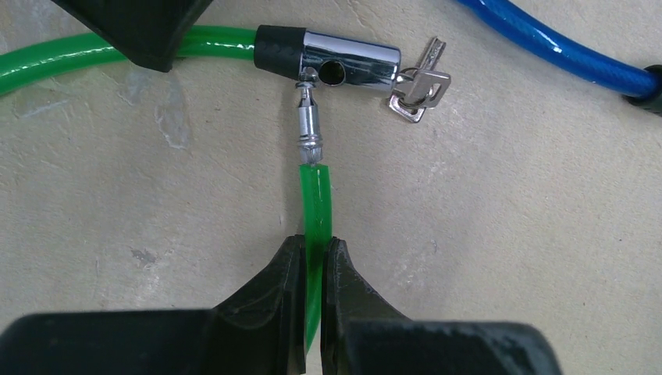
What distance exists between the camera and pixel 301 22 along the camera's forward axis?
14.8cm

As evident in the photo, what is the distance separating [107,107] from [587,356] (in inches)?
10.97

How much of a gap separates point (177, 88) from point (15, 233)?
0.308 feet

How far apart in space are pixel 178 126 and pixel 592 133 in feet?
0.672

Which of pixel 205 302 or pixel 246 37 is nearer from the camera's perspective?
pixel 246 37

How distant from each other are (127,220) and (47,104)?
2.28 inches

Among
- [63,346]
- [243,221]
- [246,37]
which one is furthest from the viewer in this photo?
[243,221]

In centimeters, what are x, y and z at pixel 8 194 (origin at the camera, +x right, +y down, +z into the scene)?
(-14.0, 0.2, 14.2)

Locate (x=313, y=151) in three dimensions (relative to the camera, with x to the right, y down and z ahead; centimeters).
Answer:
(-0.9, -1.6, 13.9)

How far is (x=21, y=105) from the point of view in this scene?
0.138 m

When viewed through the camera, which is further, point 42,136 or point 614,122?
point 614,122

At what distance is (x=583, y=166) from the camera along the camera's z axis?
0.174 metres

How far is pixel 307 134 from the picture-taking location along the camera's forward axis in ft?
0.451

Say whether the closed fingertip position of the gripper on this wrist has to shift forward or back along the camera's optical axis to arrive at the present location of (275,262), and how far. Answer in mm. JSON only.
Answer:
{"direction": "back", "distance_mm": 42}

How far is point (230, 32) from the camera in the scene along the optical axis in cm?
13.6

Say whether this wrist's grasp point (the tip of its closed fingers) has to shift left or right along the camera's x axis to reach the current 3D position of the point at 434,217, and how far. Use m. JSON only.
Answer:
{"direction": "right", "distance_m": 0.057}

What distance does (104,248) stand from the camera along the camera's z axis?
149 mm

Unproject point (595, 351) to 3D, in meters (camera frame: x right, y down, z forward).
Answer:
(0.148, 0.092, 0.190)

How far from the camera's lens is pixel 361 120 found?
0.157m

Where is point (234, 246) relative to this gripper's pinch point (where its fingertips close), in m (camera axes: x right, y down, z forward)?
(-0.040, 0.002, 0.008)

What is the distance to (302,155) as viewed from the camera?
0.461ft

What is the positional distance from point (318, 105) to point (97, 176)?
10.2 cm

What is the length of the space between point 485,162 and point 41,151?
0.202m

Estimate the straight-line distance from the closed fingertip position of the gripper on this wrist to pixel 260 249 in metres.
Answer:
0.030

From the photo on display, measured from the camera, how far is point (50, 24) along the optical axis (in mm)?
136

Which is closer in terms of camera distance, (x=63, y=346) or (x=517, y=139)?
(x=63, y=346)

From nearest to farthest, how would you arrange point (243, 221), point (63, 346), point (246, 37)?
point (63, 346)
point (246, 37)
point (243, 221)
